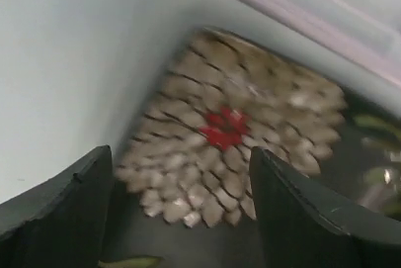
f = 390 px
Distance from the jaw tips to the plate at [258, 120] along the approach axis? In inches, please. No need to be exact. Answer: Approx. 2 in.
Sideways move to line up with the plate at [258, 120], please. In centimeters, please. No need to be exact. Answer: Probably 4 cm to the right.
